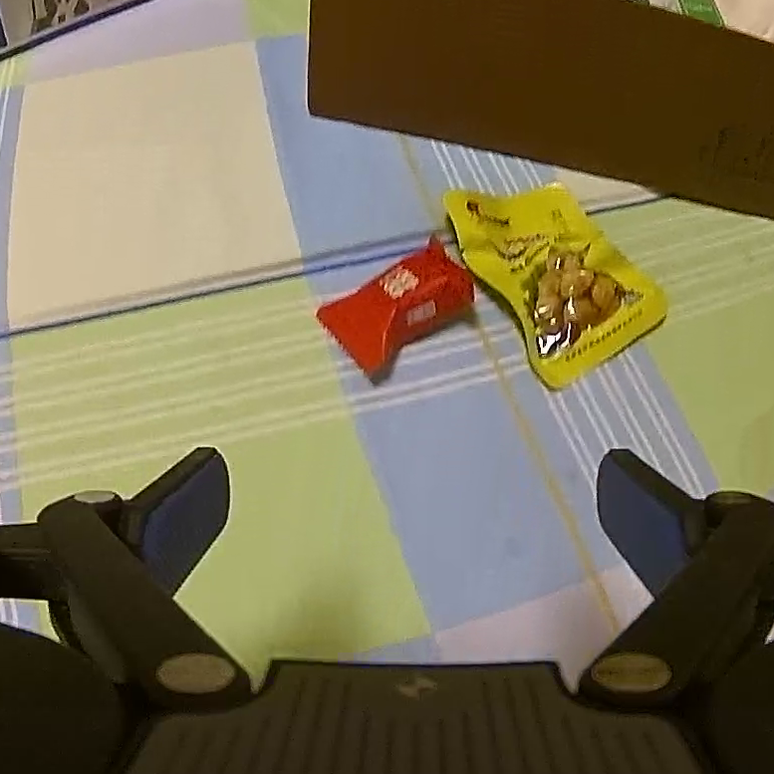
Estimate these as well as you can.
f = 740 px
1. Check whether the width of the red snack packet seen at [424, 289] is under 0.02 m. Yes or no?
No.
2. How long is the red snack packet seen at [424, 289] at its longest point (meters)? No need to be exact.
At full length, the red snack packet seen at [424, 289] measures close to 0.06 m.
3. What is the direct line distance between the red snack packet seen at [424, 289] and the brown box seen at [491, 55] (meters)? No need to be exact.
The 3D distance between the red snack packet seen at [424, 289] and the brown box seen at [491, 55] comes to 0.12 m.
